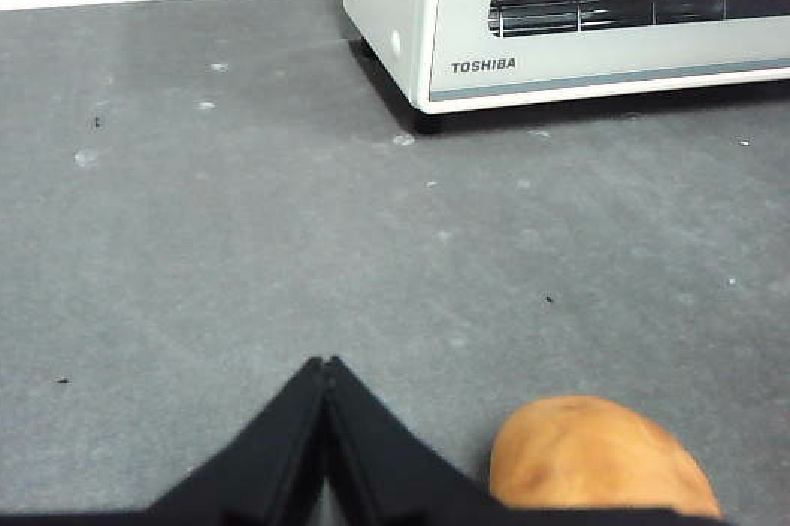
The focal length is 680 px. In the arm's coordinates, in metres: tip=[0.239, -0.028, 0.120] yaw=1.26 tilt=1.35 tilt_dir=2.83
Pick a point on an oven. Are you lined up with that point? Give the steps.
Oven: at (581, 48)
Where the gripper would land if it went straight down: below the picture
Offset right in the picture ~ 0.160 m
Offset up in the picture ~ 0.330 m
Picture right, in the arm's axes = (cos(yaw), sin(yaw)) = (cos(1.26), sin(1.26)) = (0.306, 0.952)
Picture up, in the arm's axes = (-sin(yaw), cos(yaw)) = (-0.952, 0.306)
Move = offset right * picture right + offset up * picture up = 0.160 * (0.306, 0.952) + 0.330 * (-0.952, 0.306) = (-0.265, 0.253) m
Target = tip + move = (0.239, -0.028) + (-0.265, 0.253) = (-0.026, 0.225) m
Distance to move = sqrt((-0.265)**2 + 0.253**2) = 0.366 m
Lined up (within 0.02 m)? 0.366 >= 0.02, so no
